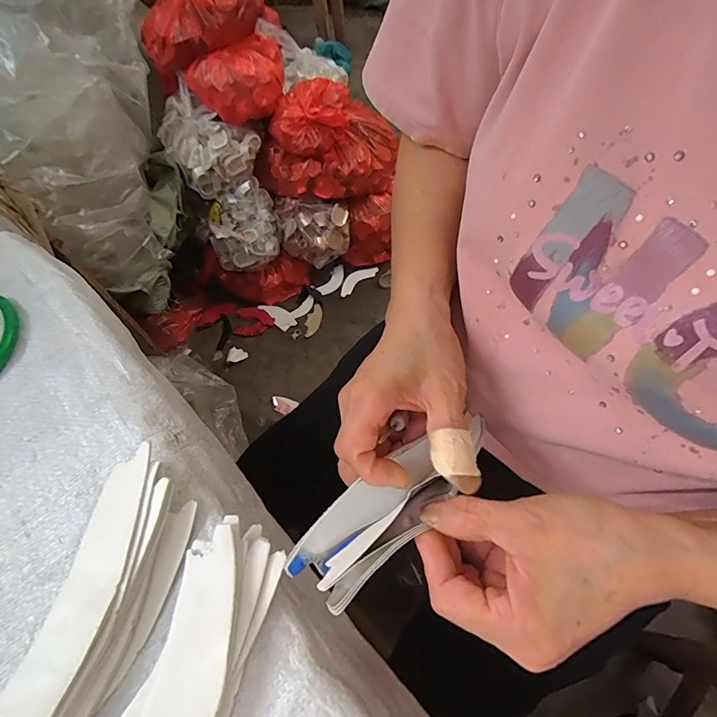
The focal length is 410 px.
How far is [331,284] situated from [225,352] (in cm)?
36.1

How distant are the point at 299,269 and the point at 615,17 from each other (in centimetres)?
102.8

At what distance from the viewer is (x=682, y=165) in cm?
16.8

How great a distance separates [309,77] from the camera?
3.312 ft

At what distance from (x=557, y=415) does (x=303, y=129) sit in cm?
92.0

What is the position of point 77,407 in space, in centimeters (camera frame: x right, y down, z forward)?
(-20.6, 3.6, 29.5)

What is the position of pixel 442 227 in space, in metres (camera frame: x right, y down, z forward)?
(0.056, -0.088, 0.281)

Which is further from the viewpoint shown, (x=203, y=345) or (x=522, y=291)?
(x=203, y=345)

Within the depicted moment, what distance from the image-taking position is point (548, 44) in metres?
0.18

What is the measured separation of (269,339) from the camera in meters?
1.12

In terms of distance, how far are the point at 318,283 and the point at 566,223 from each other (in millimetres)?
1045

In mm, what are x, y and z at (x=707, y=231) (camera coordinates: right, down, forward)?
(138, -51, 170)

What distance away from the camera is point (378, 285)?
47.47 inches

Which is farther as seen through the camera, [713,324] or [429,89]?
[429,89]

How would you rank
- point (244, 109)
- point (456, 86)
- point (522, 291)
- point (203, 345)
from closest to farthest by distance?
point (522, 291) < point (456, 86) < point (244, 109) < point (203, 345)

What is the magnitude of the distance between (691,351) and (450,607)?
0.495ft

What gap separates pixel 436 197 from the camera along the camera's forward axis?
29.1cm

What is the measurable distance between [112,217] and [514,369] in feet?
2.92

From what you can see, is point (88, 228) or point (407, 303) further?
point (88, 228)

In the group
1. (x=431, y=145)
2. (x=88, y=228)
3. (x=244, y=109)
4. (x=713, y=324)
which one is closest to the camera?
(x=713, y=324)

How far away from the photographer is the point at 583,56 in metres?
0.17

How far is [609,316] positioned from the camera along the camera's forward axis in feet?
0.66

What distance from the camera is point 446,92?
0.860 feet
